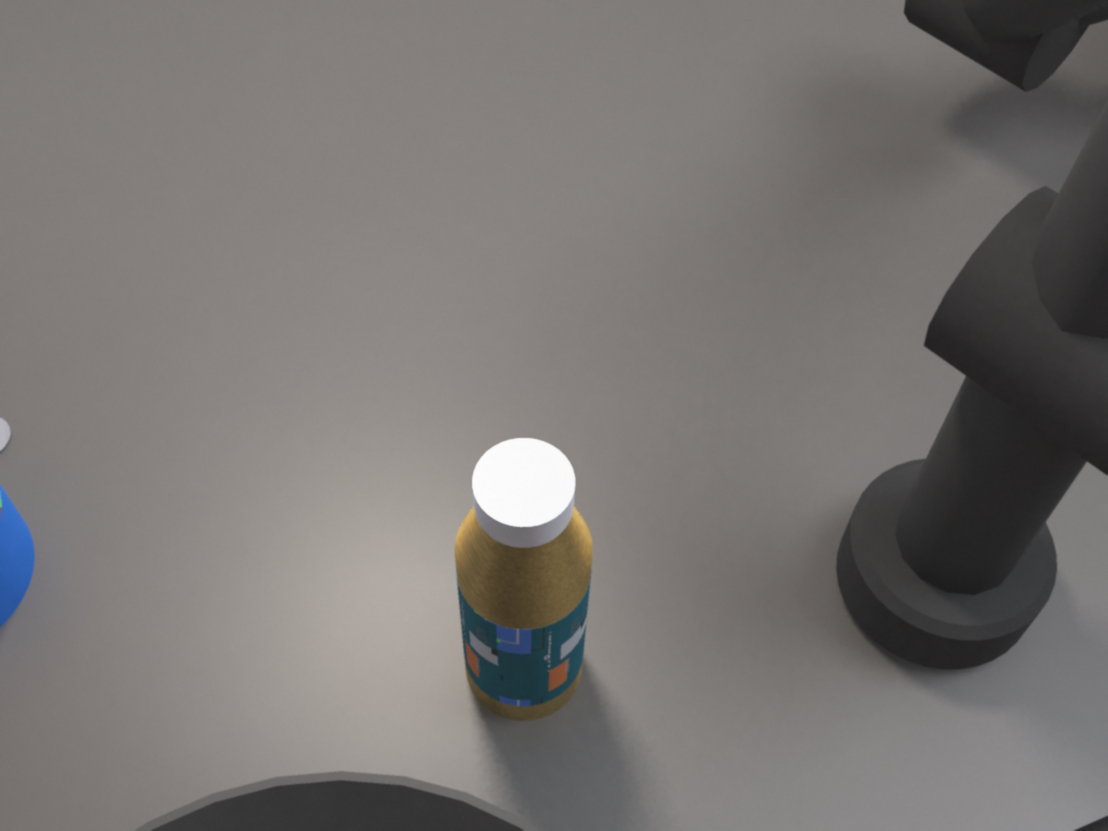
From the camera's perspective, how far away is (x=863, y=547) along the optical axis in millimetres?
492

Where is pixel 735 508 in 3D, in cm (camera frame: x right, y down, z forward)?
(7.4, 3.8, 54.0)

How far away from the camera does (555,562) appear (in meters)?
0.400

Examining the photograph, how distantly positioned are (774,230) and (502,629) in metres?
0.282

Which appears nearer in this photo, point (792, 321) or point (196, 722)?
point (196, 722)

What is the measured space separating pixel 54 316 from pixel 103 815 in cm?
23.1

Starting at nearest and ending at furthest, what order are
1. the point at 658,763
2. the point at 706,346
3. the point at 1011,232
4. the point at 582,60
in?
1. the point at 1011,232
2. the point at 658,763
3. the point at 706,346
4. the point at 582,60

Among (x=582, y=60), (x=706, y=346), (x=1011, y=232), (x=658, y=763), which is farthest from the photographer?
(x=582, y=60)

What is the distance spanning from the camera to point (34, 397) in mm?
563

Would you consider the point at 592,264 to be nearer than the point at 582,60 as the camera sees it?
Yes

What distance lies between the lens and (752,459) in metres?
0.553

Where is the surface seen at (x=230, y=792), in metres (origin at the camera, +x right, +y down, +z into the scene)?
(-0.105, 0.122, 0.426)

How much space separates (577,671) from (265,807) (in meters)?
0.119

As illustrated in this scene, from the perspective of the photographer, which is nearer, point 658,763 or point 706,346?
point 658,763

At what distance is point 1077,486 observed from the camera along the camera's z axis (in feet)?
1.800

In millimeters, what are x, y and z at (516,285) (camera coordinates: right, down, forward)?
(-17, -59, 602)

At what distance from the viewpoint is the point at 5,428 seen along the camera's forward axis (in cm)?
55.2

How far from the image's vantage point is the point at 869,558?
48.9 centimetres

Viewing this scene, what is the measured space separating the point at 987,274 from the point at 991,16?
0.216 m

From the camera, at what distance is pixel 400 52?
68.6 cm

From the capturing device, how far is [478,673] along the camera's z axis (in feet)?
1.533

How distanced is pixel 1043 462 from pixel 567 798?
202mm

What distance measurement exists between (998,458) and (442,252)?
11.45 inches
